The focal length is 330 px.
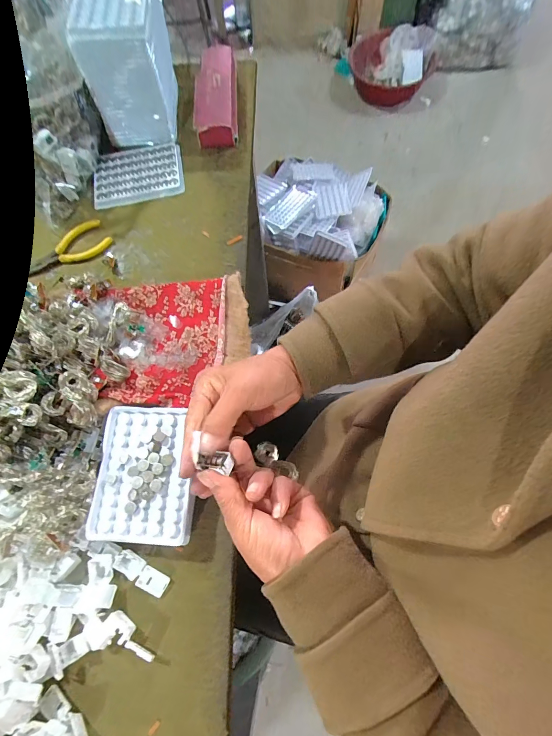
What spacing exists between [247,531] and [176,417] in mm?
147

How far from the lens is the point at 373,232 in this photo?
0.988 meters

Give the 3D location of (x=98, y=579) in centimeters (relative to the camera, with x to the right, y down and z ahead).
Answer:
(-17.0, 20.3, 29.6)

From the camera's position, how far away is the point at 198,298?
40.1cm

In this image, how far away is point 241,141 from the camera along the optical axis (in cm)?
51.5

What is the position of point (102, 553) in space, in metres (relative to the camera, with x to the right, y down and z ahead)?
(-0.170, 0.182, 0.305)

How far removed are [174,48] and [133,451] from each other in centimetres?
228.5

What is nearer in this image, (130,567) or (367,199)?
(130,567)

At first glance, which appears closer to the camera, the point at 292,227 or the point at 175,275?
the point at 175,275

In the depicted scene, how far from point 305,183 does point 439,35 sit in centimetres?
100.5

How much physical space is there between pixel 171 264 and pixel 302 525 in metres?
0.357

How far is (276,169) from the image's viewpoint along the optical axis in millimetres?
1062

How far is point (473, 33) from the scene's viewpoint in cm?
141.5

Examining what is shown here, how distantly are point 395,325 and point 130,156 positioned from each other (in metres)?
0.455

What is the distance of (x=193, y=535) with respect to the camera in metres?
0.316

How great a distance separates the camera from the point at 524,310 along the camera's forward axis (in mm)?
177

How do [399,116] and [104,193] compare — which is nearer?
[104,193]

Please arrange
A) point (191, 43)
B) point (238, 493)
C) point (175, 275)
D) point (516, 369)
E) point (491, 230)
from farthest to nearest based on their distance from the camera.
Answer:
point (191, 43) → point (175, 275) → point (491, 230) → point (238, 493) → point (516, 369)

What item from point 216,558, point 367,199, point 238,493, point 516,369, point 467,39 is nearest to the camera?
point 516,369

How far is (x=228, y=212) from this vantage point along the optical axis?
0.471 metres

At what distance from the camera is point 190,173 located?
0.503 m

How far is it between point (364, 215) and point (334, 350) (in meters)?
0.766

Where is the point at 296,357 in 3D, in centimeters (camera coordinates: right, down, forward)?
(1.7, -0.6, 28.8)
